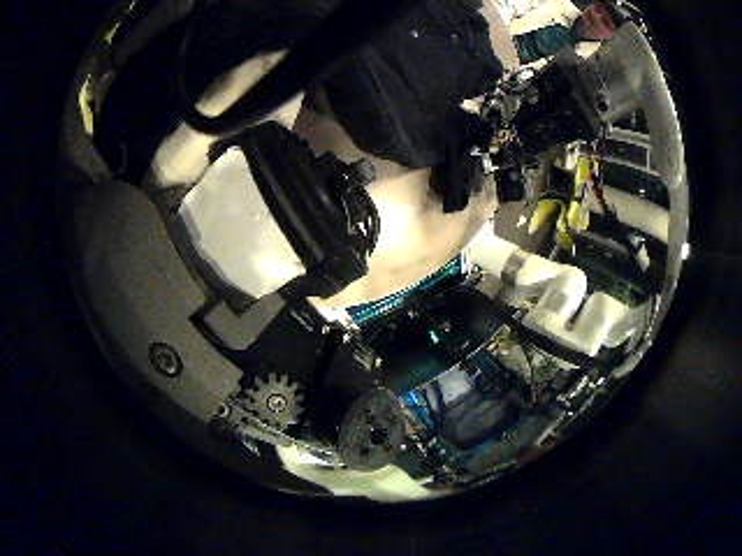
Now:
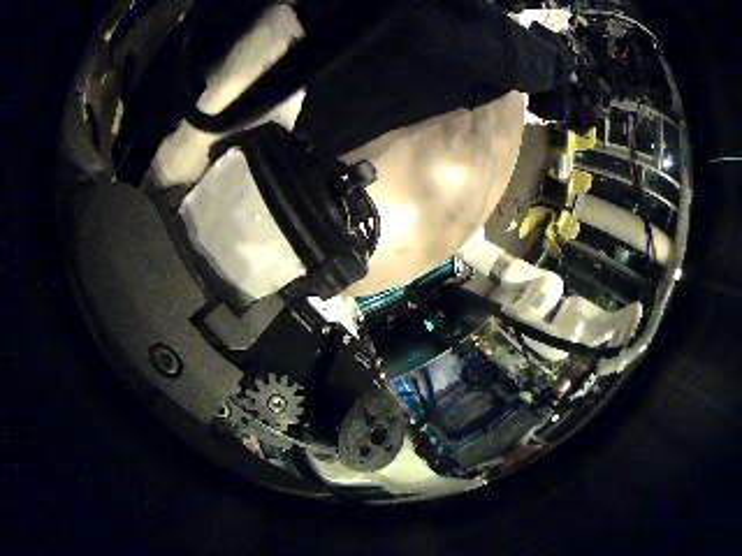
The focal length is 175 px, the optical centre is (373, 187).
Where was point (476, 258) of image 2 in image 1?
[485, 256]
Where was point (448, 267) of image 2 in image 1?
[454, 269]
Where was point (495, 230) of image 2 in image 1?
[504, 225]
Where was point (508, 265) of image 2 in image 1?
[523, 263]
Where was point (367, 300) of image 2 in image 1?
[366, 308]
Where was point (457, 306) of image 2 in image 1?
[464, 315]
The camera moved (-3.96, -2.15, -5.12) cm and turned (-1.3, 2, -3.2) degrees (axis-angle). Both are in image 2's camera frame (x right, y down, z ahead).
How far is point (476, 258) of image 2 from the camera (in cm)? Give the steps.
Same point in image 1: (485, 256)
Lens distortion: too large to triangulate
Estimated depth ≈ 43.8 cm
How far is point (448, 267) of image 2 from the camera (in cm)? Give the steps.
Same point in image 1: (454, 269)
Lens distortion: too large to triangulate
Estimated depth ≈ 50.1 cm
